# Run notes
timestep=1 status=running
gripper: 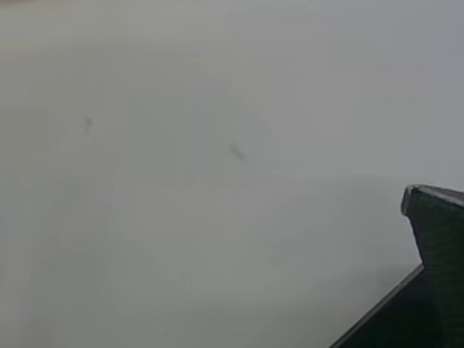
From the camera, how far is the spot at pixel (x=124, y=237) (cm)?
12.2 cm
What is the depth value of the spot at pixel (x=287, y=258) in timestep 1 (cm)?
11.9 cm
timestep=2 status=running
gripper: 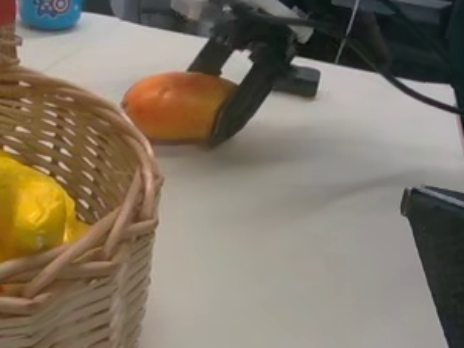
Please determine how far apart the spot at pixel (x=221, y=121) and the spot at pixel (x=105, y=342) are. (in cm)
29.1 cm
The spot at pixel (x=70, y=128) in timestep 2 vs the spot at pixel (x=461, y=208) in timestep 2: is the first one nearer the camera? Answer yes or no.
no
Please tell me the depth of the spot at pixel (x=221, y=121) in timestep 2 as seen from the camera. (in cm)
49.0 cm
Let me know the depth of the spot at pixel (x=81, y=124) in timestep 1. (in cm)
13.8 cm
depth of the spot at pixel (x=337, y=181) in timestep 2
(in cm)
48.3 cm
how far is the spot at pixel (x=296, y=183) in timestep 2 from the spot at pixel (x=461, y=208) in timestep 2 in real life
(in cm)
37.7 cm
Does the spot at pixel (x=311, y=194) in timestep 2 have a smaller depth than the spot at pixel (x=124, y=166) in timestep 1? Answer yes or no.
no
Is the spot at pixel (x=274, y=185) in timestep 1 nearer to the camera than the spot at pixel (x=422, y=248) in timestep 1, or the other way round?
the spot at pixel (x=422, y=248) in timestep 1
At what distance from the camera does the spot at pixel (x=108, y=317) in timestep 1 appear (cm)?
11.3 cm
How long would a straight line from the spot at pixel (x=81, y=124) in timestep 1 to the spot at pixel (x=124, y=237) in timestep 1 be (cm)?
3.2 cm
